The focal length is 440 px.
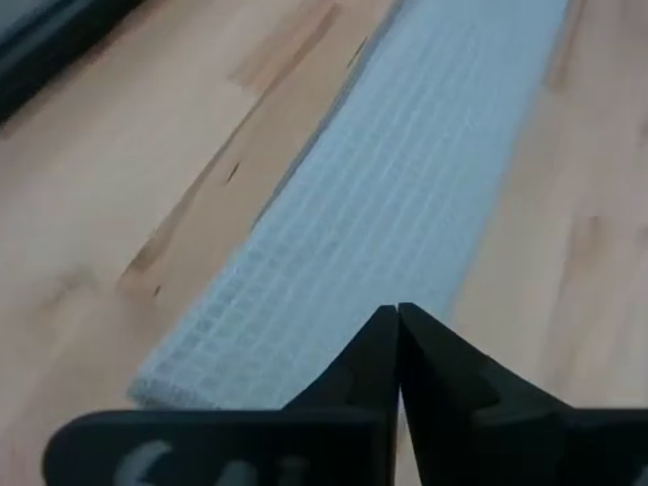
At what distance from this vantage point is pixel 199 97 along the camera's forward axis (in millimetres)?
235

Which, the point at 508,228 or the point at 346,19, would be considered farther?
the point at 346,19

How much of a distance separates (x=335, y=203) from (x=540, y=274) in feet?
0.33

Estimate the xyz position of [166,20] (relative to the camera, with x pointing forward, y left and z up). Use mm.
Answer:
(261, 91, 129)

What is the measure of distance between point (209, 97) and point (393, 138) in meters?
0.10

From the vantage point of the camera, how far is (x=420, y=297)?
18.9 centimetres

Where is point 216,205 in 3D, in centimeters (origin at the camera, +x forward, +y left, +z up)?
(20.5, 4.9, 1.7)

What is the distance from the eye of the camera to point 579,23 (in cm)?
28.8

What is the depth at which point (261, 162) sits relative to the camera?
0.714 ft

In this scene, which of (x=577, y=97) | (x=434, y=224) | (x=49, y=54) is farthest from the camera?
(x=577, y=97)

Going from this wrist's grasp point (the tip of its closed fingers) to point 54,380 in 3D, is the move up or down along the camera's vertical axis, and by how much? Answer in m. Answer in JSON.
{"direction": "down", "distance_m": 0.030}

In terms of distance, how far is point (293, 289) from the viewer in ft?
0.62

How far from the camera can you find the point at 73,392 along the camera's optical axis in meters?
0.17

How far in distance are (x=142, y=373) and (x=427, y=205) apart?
14.3 centimetres

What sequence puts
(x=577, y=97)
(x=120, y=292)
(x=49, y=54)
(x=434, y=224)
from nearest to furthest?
(x=120, y=292)
(x=434, y=224)
(x=49, y=54)
(x=577, y=97)

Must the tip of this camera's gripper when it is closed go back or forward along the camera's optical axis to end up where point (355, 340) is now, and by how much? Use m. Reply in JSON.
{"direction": "back", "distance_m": 0.027}

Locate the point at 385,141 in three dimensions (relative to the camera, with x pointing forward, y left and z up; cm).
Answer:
(22.9, -3.3, 5.3)

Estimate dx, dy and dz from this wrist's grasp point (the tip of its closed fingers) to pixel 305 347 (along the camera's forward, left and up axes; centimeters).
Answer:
(6.8, 2.5, -2.2)

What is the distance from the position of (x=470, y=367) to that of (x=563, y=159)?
205 mm

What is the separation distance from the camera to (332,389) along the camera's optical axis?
6.3 centimetres

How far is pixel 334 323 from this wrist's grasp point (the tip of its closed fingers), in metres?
0.08

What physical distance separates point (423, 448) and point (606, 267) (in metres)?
0.17

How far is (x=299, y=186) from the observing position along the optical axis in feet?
0.70

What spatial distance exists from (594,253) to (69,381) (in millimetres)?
234

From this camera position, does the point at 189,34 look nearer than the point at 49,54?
No

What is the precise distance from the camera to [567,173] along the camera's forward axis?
0.23 meters

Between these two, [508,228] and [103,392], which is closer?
[103,392]
